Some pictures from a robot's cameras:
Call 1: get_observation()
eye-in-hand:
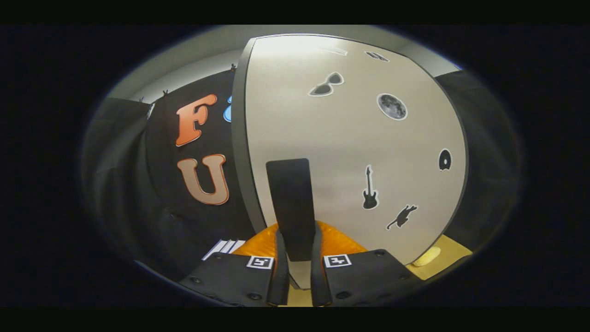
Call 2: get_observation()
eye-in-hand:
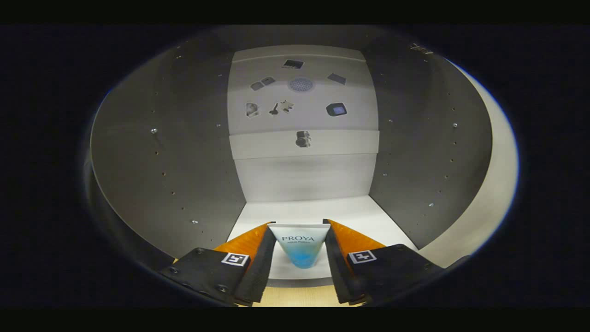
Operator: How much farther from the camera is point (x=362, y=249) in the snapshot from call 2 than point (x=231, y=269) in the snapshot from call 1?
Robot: 2.2 centimeters
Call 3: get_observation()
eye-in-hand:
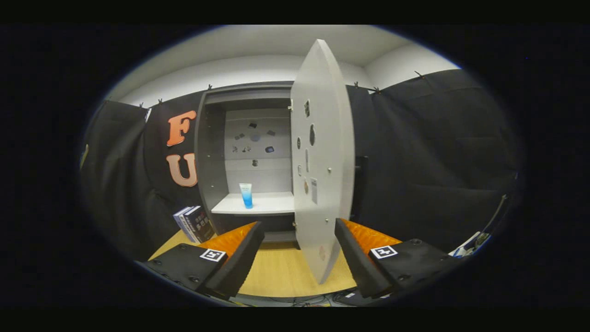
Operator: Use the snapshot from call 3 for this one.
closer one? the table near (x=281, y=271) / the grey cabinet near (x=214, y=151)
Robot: the table
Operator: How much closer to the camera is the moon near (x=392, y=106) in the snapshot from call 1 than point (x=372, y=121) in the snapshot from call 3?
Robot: 95.0 centimeters
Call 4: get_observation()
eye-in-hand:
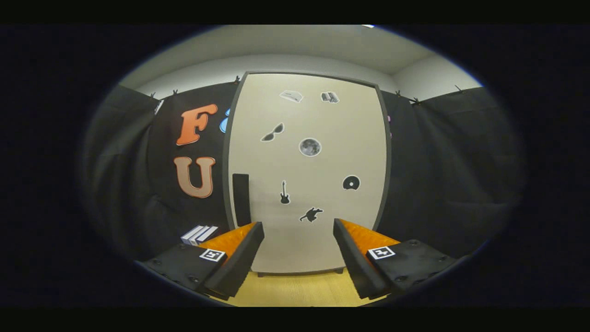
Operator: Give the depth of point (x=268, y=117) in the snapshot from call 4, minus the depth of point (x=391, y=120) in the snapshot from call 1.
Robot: 17.6 centimeters
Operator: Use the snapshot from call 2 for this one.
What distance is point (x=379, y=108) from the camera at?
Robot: approx. 31.4 centimeters
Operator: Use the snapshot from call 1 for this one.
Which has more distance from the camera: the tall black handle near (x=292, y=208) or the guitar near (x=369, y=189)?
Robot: the guitar
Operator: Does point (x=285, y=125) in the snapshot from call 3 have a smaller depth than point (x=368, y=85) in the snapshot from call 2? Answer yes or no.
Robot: no
